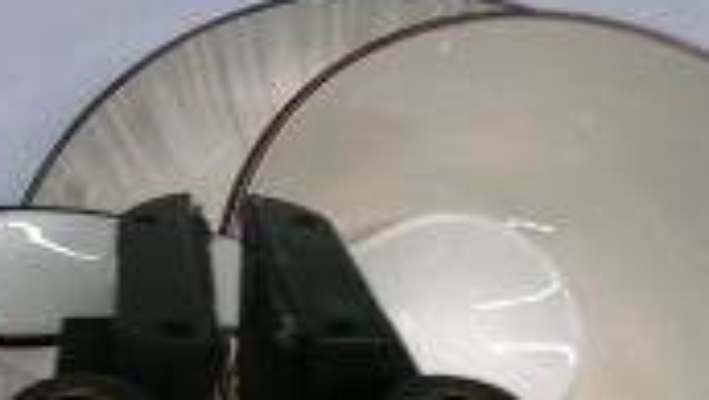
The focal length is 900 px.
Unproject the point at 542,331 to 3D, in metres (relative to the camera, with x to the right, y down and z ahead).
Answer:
(0.034, 0.025, 0.180)

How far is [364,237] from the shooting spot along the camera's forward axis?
170 millimetres

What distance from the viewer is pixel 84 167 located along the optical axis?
7.22 inches

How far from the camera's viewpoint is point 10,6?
22.9 centimetres

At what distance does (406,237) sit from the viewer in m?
0.173

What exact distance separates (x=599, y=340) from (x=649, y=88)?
0.162ft

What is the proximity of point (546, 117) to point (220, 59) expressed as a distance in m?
0.075

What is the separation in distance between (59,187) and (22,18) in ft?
0.240

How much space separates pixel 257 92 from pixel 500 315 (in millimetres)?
77

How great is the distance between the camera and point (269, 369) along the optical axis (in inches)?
3.49

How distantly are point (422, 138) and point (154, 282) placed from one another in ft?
0.275

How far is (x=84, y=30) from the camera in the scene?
0.230 meters

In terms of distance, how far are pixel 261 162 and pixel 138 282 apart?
0.053 metres

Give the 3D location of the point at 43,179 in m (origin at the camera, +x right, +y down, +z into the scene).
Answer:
(-0.063, -0.005, 0.174)

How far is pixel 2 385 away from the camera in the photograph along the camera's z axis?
15.3 cm

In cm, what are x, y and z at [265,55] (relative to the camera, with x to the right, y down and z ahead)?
(-2.1, -3.3, 21.1)

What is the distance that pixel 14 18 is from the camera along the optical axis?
0.228m

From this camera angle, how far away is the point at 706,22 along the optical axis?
0.901 ft
